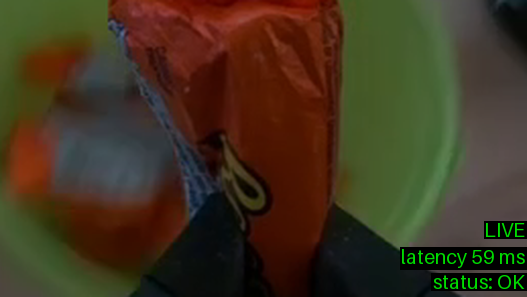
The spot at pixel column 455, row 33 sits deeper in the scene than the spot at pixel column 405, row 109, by 5 inches.
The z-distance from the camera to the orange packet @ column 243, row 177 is 3 inches.
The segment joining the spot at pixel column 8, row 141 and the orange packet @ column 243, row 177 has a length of 5 inches.
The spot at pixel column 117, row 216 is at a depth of 8 inches.
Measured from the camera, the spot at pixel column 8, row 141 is 7 inches away.
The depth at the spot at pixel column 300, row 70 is 3 inches.
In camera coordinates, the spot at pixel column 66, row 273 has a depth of 6 inches.
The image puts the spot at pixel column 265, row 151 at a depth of 3 inches.
